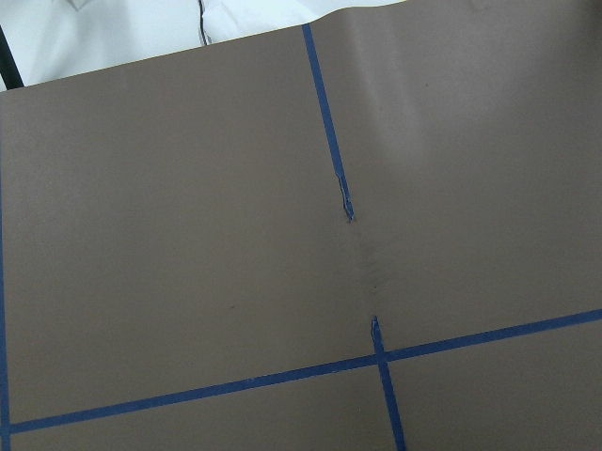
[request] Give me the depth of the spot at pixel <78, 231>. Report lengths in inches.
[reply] 19.6 inches, roughly.
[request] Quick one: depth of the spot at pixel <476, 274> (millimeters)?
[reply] Somewhere near 453 millimeters.
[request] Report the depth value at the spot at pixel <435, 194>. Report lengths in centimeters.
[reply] About 47.4 centimeters from the camera.
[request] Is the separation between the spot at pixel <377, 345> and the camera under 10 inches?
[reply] no
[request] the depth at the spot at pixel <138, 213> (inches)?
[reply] The depth is 19.5 inches.
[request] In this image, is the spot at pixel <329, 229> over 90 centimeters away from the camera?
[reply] no
